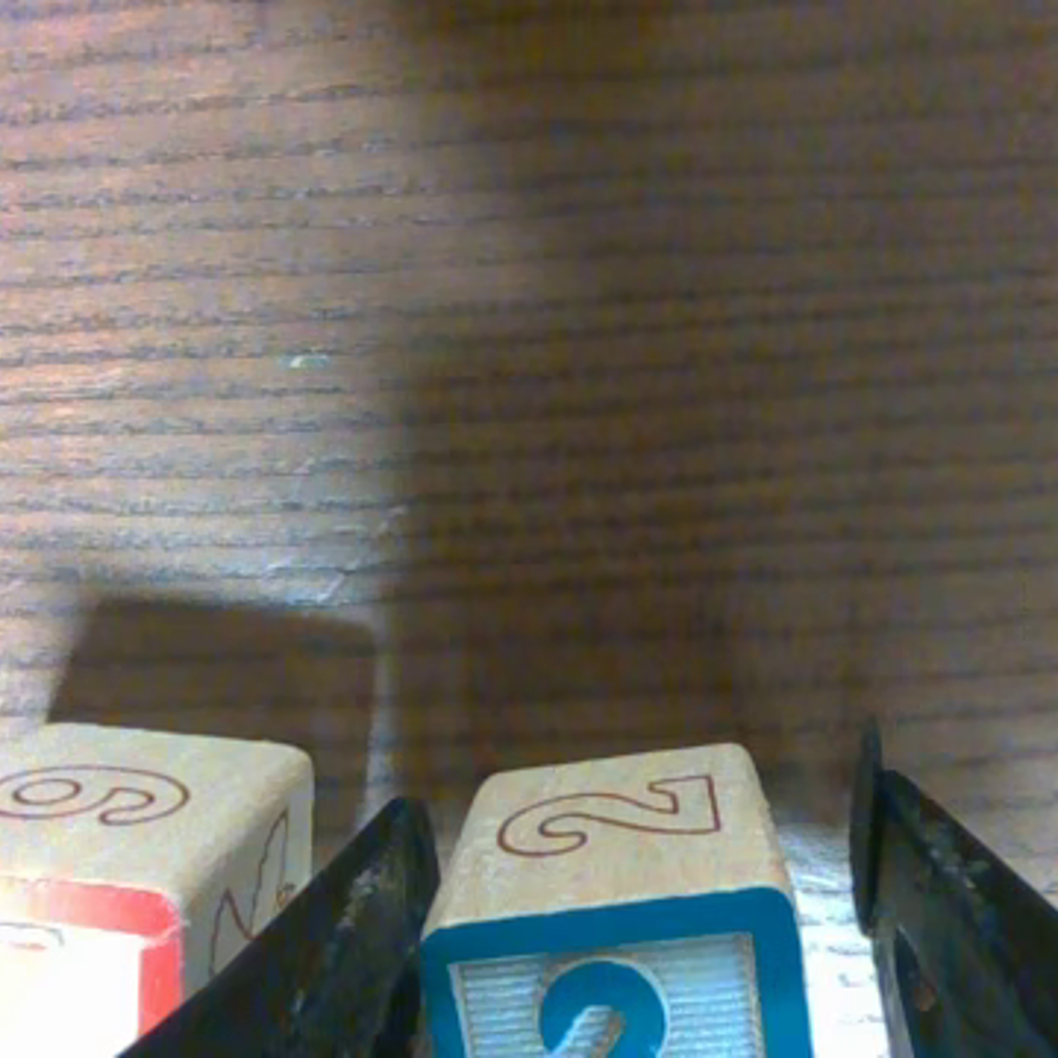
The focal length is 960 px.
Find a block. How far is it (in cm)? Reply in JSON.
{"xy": [609, 938], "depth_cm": 7.1}
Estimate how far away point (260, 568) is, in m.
0.100
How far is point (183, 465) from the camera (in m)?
0.098
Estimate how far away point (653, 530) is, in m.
0.099
